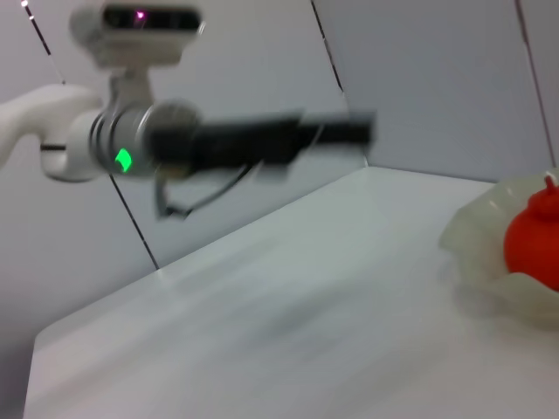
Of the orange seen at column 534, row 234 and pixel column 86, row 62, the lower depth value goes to the orange seen at column 534, row 234.
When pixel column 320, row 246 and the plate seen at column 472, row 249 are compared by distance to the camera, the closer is the plate seen at column 472, row 249.
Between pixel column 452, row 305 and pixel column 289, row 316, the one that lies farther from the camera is pixel column 289, row 316.
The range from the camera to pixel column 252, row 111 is 0.849m.
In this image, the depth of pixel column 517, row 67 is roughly 0.553m.
